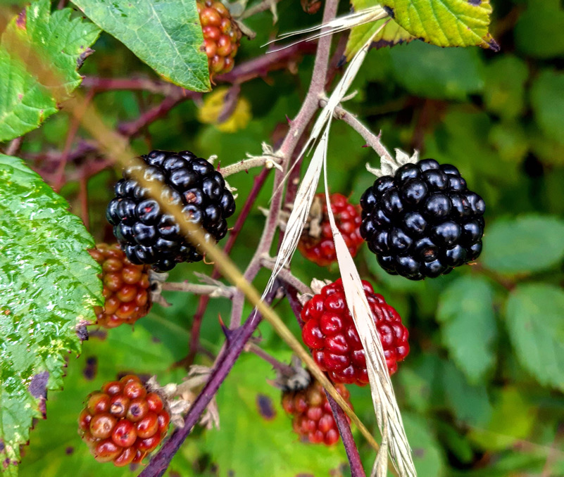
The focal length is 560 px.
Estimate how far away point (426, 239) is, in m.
0.090
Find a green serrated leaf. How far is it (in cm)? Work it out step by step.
Location: (469, 324)
Edges: (463, 276), (474, 382)
Size in pixels = sqrt((474 - 463)^2 + (382 - 276)^2) = 107 px
True size ≈ 3.0 cm
Depth = focal length * true size / size in pixels = 560 * 3.0 / 107 = 15.7 cm
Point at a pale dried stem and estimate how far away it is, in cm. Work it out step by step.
Location: (199, 289)
Edges: (161, 285), (234, 292)
Size in pixels = sqrt((234 - 161)^2 + (292 - 285)^2) = 73 px
True size ≈ 1.4 cm
Depth = focal length * true size / size in pixels = 560 * 1.4 / 73 = 10.7 cm
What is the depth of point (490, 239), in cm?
16.5
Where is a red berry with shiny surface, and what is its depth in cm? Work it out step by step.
Location: (343, 333)
Edges: (301, 316), (407, 353)
Size in pixels = sqrt((407 - 301)^2 + (353 - 316)^2) = 112 px
True size ≈ 1.8 cm
Depth = focal length * true size / size in pixels = 560 * 1.8 / 112 = 9.0 cm
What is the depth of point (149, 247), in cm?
8.8
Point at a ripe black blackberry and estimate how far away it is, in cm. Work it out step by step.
Location: (163, 226)
Edges: (122, 245), (217, 172)
Size in pixels = sqrt((217 - 122)^2 + (245 - 172)^2) = 120 px
True size ≈ 1.9 cm
Depth = focal length * true size / size in pixels = 560 * 1.9 / 120 = 8.9 cm
